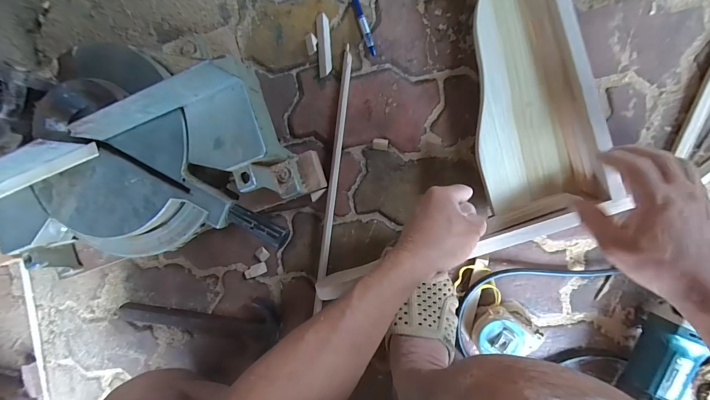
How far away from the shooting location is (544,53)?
393 millimetres

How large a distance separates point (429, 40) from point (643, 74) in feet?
0.969

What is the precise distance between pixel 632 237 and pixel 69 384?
3.047 ft

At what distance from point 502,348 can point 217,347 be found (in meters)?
0.454

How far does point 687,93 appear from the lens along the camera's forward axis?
16.64 inches

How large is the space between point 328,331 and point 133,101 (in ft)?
1.106

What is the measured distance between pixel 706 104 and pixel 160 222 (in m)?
0.749

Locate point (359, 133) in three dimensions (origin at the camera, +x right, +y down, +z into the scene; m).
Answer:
(0.007, -0.102, 0.484)

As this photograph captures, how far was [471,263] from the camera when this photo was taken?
0.463m

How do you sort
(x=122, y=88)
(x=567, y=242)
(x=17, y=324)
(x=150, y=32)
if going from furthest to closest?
(x=17, y=324)
(x=150, y=32)
(x=567, y=242)
(x=122, y=88)

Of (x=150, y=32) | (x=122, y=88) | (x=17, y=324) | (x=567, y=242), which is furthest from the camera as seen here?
(x=17, y=324)

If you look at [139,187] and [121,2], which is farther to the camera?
[121,2]

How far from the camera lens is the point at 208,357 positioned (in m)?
0.539

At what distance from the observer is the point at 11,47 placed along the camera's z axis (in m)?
0.603

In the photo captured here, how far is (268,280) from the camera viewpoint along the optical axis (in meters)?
0.526

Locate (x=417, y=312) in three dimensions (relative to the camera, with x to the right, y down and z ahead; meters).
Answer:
(0.086, 0.155, 0.431)

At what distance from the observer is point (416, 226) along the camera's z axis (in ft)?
1.073

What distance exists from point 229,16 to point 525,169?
19.87 inches

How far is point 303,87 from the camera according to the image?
492 mm

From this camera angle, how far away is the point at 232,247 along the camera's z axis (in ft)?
1.742

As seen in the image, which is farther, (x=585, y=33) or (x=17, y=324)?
(x=17, y=324)

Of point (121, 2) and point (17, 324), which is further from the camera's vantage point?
point (17, 324)

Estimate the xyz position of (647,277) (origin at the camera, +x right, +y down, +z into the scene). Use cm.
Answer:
(27.4, 7.3, 29.2)
